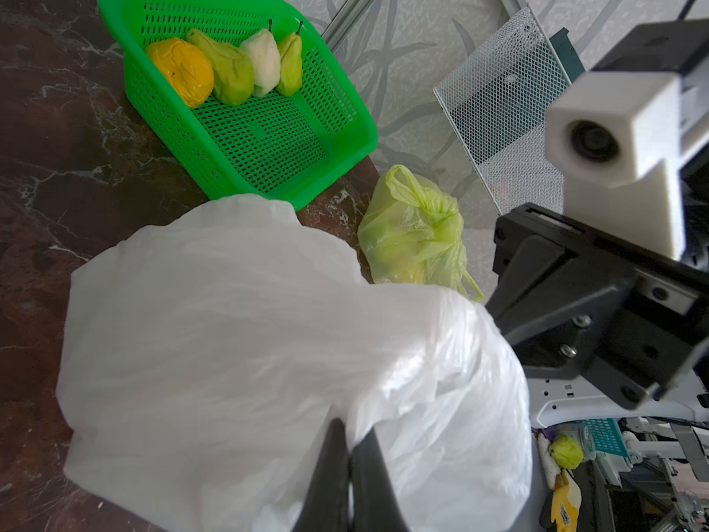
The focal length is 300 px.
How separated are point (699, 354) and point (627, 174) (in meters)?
0.09

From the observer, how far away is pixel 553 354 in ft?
0.53

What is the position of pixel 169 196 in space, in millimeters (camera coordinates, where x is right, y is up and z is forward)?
(-211, 74, 338)

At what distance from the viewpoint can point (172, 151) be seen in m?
0.35

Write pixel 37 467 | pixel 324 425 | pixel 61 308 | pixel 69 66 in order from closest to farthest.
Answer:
pixel 324 425
pixel 37 467
pixel 61 308
pixel 69 66

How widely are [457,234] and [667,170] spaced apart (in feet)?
1.32

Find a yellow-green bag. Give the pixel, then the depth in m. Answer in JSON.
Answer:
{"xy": [417, 230], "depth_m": 0.520}

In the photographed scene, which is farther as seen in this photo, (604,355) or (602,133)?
(604,355)

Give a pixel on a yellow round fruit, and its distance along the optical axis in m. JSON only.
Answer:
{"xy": [180, 69], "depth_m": 0.336}

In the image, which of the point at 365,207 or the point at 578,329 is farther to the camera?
the point at 365,207

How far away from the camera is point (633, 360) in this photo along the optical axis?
148mm

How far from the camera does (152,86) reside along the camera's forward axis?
0.27 m

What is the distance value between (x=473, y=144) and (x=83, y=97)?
58.1cm

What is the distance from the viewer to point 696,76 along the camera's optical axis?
0.09 metres

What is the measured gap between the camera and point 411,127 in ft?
2.38

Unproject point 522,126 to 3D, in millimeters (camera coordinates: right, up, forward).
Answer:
(309, 241, 550)

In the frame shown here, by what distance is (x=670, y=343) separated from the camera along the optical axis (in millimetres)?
133

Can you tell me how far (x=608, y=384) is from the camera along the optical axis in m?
0.16

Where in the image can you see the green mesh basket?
(288, 152)

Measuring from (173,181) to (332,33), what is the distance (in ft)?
1.92
